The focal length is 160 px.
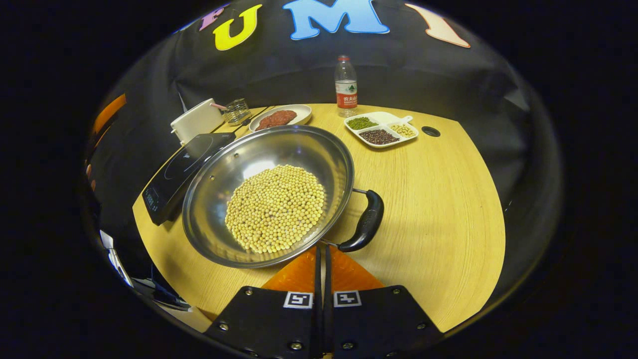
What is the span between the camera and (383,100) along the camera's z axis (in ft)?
1.497

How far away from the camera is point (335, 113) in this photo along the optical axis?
0.478m

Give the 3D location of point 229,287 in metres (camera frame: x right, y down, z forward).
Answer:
(-0.131, 0.170, 0.156)

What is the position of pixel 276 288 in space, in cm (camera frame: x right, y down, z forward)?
(-2.6, 7.2, 7.5)

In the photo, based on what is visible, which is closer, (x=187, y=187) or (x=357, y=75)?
(x=187, y=187)

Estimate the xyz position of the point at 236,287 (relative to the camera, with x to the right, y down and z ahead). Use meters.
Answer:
(-0.117, 0.166, 0.156)

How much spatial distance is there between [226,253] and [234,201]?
114 mm

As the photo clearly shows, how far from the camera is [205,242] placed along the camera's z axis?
0.516ft

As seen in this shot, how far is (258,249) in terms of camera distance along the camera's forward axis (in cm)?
18.7

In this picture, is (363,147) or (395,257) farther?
(363,147)

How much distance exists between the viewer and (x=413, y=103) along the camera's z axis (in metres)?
0.414

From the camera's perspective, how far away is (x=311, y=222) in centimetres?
20.8

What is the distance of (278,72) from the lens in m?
0.479

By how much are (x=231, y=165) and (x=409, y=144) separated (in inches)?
15.02

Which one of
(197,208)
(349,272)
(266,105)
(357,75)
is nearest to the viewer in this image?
(349,272)

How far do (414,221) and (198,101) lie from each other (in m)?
1.188

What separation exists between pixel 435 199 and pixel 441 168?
0.298 feet

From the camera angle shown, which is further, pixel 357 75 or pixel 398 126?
pixel 357 75

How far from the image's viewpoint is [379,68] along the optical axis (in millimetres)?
360

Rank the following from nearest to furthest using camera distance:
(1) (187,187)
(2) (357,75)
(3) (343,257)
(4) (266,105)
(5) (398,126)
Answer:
(3) (343,257) → (1) (187,187) → (5) (398,126) → (2) (357,75) → (4) (266,105)

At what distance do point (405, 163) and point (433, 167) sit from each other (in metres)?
0.061

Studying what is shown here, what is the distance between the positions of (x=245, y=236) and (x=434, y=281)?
0.270m

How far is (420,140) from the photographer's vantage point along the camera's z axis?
315 millimetres
